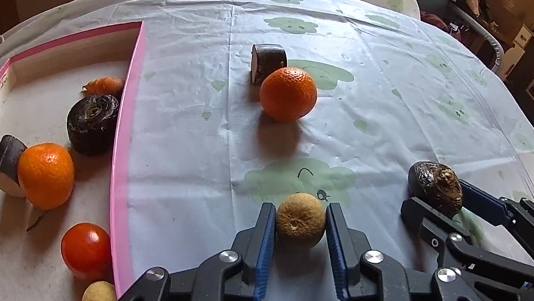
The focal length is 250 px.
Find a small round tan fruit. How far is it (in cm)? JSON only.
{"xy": [301, 220], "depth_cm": 11.0}
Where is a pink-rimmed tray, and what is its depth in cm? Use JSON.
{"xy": [125, 122], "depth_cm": 12.0}
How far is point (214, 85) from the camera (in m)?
0.184
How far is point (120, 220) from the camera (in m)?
0.089
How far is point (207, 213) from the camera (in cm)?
12.1
